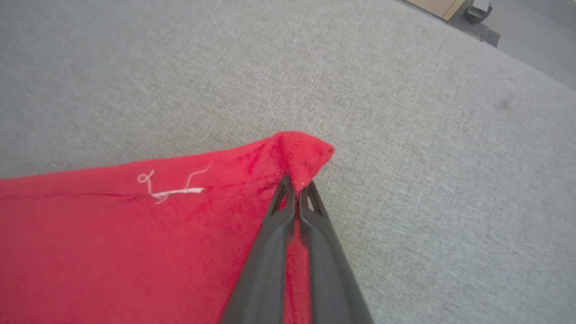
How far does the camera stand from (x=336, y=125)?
159 millimetres

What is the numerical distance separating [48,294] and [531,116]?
35.9 cm

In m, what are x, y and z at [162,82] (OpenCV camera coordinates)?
(-0.092, -0.058, 0.161)

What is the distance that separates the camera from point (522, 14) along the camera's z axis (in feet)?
2.03

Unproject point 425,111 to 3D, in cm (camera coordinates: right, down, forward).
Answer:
(10.2, -3.7, 16.5)

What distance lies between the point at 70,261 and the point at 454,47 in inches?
12.16

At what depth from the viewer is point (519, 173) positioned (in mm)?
158

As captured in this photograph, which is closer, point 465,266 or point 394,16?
point 465,266

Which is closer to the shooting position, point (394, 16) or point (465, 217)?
point (465, 217)

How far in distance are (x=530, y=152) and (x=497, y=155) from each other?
0.100ft

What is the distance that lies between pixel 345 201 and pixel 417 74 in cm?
11.8

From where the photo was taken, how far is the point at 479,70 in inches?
7.08

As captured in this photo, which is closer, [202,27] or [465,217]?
[465,217]

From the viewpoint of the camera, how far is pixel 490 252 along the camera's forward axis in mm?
144

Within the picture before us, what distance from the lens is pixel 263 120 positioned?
0.516ft

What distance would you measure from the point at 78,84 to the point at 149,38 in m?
0.06

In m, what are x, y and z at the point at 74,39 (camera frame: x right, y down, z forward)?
(-0.170, -0.097, 0.168)

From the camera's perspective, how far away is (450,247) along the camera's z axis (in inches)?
5.65

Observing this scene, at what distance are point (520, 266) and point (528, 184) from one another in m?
0.06

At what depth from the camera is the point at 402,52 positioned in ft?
0.59

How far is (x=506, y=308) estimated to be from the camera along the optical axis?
0.448ft
